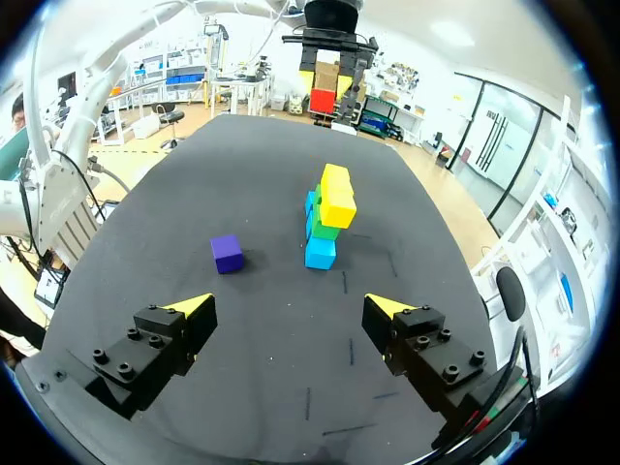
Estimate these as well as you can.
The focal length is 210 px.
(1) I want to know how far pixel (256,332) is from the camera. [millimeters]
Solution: about 181 mm
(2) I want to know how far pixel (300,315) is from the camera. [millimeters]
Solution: about 204 mm
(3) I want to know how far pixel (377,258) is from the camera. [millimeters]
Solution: about 282 mm
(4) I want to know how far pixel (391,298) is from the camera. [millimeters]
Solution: about 235 mm
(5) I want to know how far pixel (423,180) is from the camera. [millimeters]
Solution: about 2521 mm
